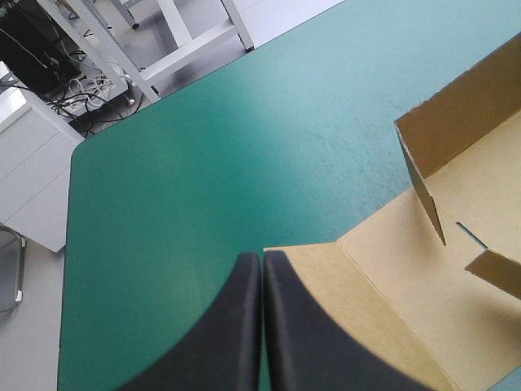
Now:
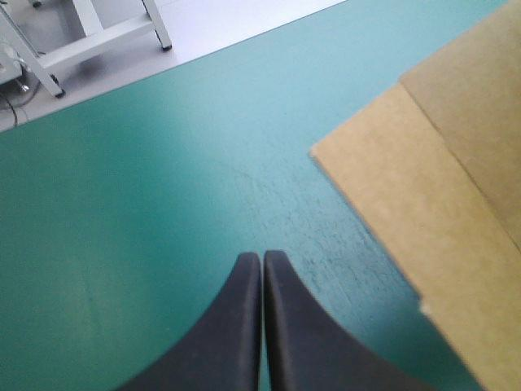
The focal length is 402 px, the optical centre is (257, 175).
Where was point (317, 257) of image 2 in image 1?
[391, 202]
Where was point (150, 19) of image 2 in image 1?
[232, 23]
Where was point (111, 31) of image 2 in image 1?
[199, 40]
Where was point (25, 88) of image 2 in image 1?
[132, 101]
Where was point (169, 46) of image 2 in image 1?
[252, 47]
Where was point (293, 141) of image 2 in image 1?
[364, 101]
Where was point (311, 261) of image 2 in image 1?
[384, 207]
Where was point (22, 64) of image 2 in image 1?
[127, 80]
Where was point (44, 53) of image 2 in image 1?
[144, 68]
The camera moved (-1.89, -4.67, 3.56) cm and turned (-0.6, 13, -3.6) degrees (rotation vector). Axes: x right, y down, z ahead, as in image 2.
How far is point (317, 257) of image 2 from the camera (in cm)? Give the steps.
In image 1: (391, 202)
Lens distortion: small
Without the rotation = (391, 202) rotated by (0.6, -13, 3.6) degrees = (294, 202)
Shift in y = 202 − 257 = -55 px
Pixels from centre = 202 − 175 = 27 px
Depth = (focal length × move down − pixels from centre × move ahead) / shift = (402 × (-4.67) − 27 × 3.56) / (-55) = (-1877.34 − 96.12) / (-55) = -1973.46 / (-55) = 35.9 cm
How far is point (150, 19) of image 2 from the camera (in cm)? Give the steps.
In image 1: (232, 23)
Lens distortion: small
Without the rotation = (232, 23) rotated by (0.6, -13, 3.6) degrees = (148, 8)
Shift in y = 8 − 19 = -11 px
Pixels from centre = 8 − 175 = -167 px
Depth = (focal length × move down − pixels from centre × move ahead) / shift = (402 × (-4.67) − (-167) × 3.56) / (-11) = (-1877.34 − (-594.52)) / (-11) = -1282.82 / (-11) = 116.6 cm
